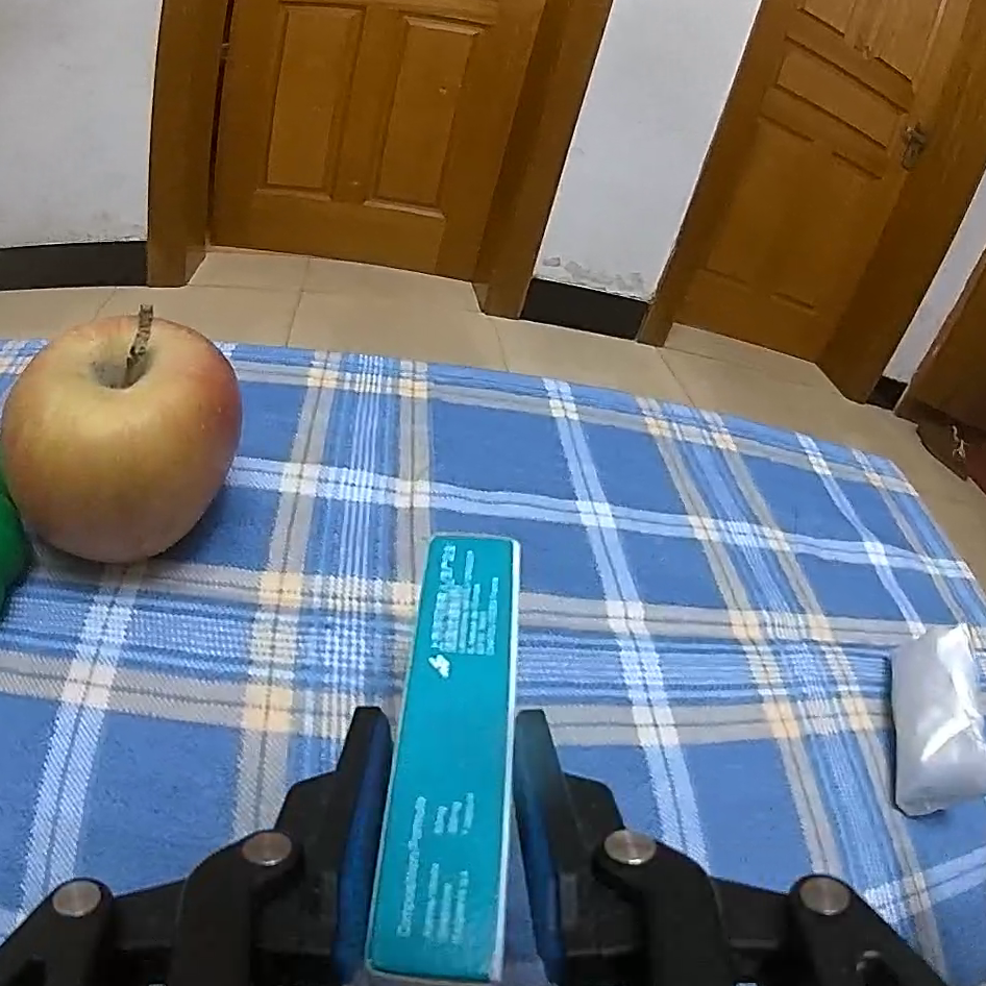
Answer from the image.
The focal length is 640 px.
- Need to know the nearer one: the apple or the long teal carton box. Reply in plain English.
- Pretty sure it's the long teal carton box.
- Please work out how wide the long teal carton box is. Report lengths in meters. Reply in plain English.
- It measures about 0.019 m.
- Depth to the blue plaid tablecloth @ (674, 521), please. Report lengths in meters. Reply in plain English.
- 0.235 m.
